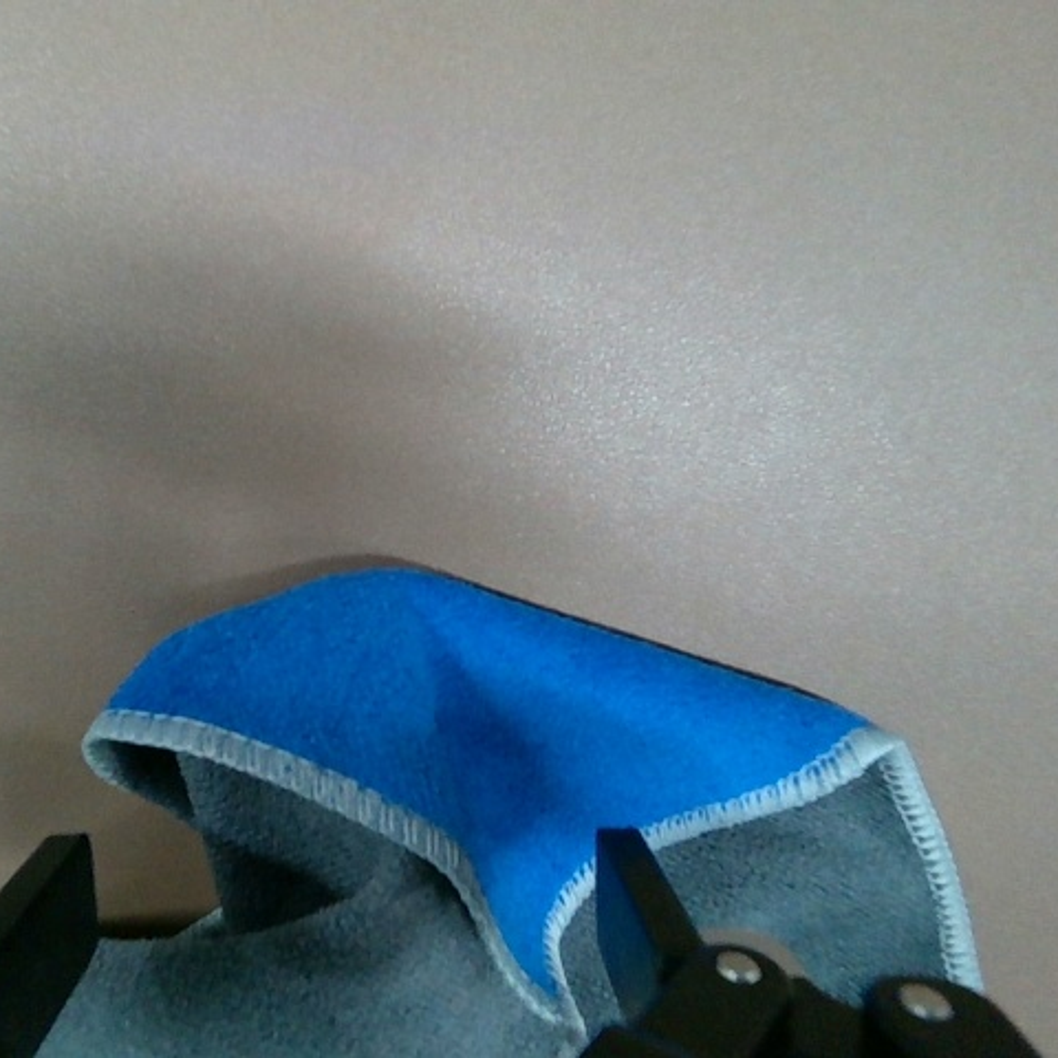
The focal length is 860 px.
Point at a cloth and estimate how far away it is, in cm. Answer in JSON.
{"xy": [395, 750], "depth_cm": 14.6}
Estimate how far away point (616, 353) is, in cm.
16.6
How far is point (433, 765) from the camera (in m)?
0.150
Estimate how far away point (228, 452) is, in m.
0.174
